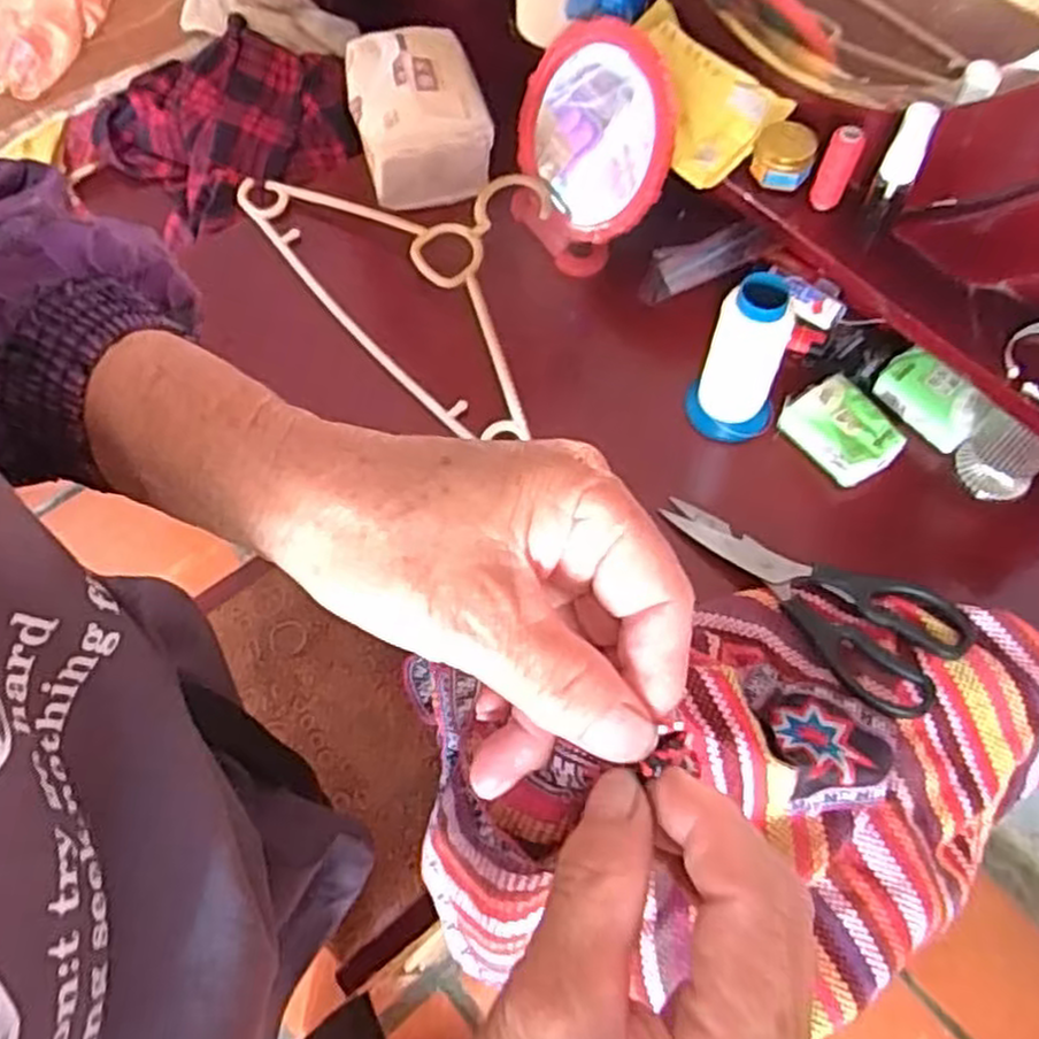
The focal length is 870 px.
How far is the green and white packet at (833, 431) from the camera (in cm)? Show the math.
Edges: (801, 393), (884, 470)
Actual size: about 7.9 cm
Size in the image = sqrt((884 - 801)^2 + (470 - 393)^2) = 113 px
Depth = focal length * actual size / size in the image = 870 * 7.9 / 113 = 60.8 cm
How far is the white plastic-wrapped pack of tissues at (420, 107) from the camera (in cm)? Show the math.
Edges: (419, 26), (419, 210)
Actual size: about 15.4 cm
Size in the image = 210 - 26 = 184 px
Depth = focal length * actual size / size in the image = 870 * 15.4 / 184 = 72.8 cm
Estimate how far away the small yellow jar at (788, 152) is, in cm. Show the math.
Edges: (783, 120), (783, 193)
Actual size: about 4.9 cm
Size in the image = 193 - 120 = 73 px
Depth = focal length * actual size / size in the image = 870 * 4.9 / 73 = 58.4 cm
